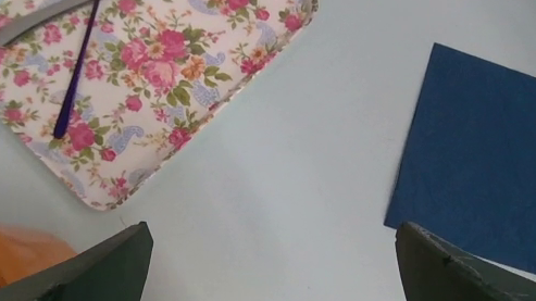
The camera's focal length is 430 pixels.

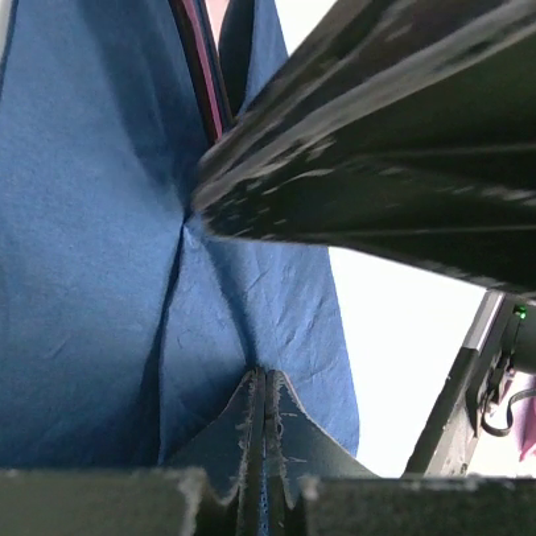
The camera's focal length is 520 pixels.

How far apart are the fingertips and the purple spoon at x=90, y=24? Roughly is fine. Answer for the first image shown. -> 14 inches
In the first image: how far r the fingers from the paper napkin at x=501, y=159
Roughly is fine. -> 14 inches
